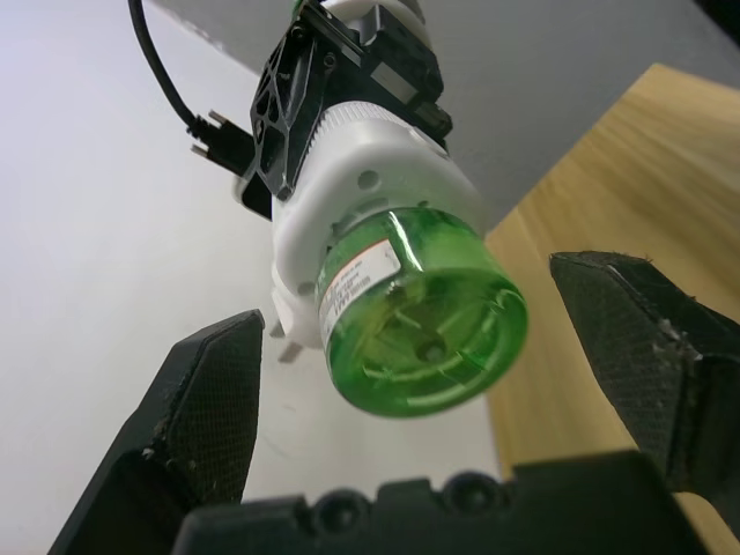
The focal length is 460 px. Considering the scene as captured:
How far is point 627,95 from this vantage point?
0.47 meters

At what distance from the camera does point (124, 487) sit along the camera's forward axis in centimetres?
6.5

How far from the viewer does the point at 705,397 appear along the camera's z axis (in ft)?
0.21

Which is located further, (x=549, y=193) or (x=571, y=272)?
(x=549, y=193)

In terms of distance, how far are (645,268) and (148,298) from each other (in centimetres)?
28.2

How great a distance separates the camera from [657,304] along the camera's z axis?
0.07m

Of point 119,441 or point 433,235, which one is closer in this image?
point 119,441

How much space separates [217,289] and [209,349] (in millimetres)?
265

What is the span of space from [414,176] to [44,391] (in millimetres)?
212

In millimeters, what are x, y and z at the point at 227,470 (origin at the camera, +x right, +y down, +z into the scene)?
(-24, 33, 77)

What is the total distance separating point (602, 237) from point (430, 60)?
0.28 meters

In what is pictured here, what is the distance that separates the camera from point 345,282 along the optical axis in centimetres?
9.5

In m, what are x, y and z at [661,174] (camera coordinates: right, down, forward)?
(0.236, -0.083, 0.363)

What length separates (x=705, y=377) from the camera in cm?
6.2

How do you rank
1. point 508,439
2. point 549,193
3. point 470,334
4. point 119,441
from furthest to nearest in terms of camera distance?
point 549,193, point 508,439, point 470,334, point 119,441

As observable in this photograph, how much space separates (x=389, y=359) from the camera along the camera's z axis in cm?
9.7

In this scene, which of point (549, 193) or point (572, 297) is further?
point (549, 193)

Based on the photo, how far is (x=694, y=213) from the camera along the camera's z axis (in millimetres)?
317

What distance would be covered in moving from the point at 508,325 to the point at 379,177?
45 mm

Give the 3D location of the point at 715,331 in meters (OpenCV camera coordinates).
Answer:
(0.050, 0.008, 0.065)

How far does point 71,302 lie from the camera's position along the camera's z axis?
0.25 metres

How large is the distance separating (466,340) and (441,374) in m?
0.01

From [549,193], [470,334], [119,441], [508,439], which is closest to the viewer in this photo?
[119,441]
